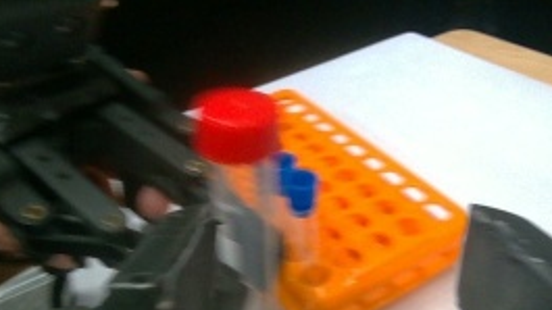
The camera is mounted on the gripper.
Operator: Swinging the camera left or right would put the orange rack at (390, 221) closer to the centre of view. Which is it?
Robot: Right.
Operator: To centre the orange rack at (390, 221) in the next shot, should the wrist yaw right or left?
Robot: Right.
